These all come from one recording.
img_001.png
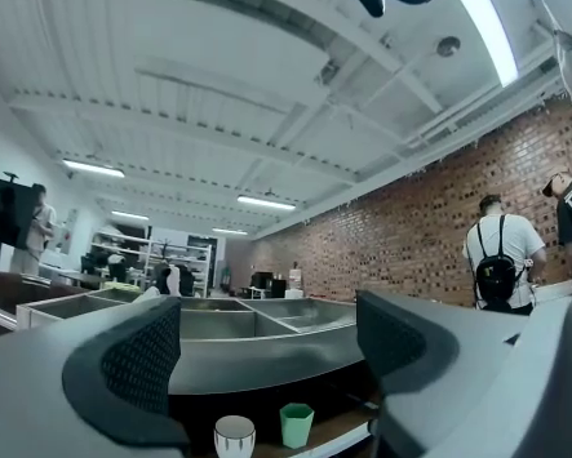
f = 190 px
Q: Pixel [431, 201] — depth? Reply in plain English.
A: Roughly 7.4 feet from the viewpoint.
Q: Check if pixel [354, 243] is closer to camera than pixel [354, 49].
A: Nope
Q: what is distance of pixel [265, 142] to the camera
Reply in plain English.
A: I'd estimate 8.5 feet.
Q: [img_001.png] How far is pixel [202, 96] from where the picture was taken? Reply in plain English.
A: Somewhere near 5.6 feet.
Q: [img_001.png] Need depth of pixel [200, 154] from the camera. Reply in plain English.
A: Roughly 9.3 feet.
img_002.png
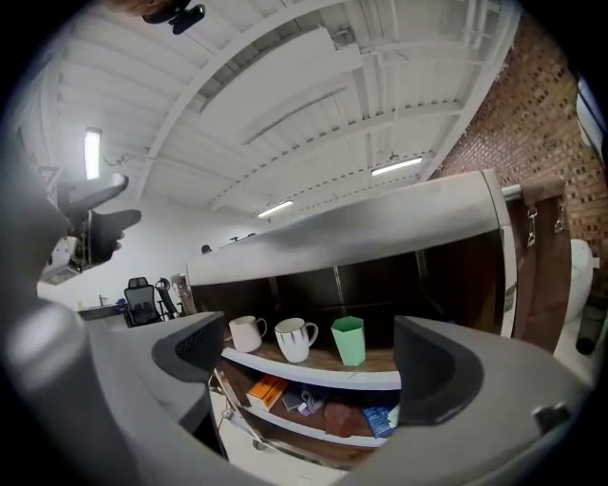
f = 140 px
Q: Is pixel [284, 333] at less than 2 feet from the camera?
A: Yep
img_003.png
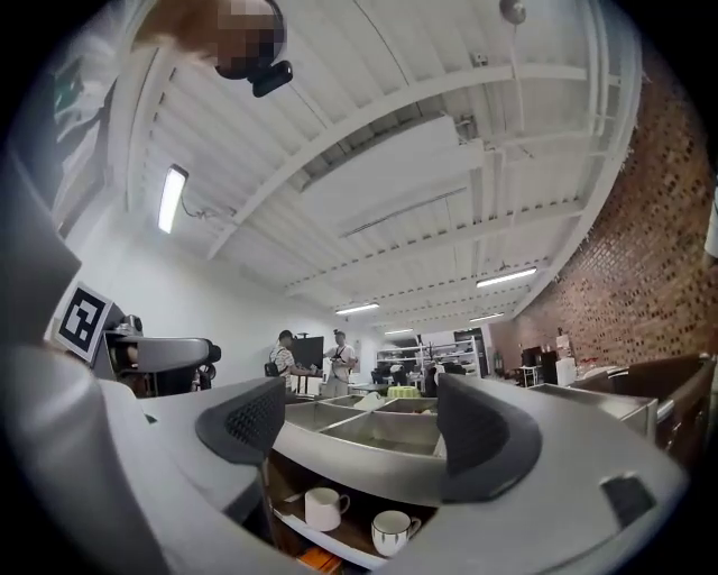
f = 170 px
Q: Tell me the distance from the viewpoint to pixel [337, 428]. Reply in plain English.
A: Pixel [337, 428] sits about 1.0 feet away.
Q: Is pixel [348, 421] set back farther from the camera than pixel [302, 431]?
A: Yep
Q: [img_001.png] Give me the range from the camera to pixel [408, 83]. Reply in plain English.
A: Roughly 4.5 feet.
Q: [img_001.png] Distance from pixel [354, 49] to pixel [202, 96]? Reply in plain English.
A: Straight line: 5.3 feet.
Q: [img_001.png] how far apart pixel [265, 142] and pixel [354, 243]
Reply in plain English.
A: About 7.5 feet, straight-line.
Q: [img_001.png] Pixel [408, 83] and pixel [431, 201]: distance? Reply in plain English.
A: They're about 5.1 feet apart.
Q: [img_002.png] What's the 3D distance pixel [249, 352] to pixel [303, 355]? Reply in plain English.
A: About 0.6 feet.
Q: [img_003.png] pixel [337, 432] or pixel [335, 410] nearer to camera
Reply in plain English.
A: Pixel [337, 432] is nearer the lens.
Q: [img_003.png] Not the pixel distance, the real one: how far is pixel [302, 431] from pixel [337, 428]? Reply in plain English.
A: It's about 0.3 feet.
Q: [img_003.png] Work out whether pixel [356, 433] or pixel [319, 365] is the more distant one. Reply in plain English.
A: Pixel [319, 365].
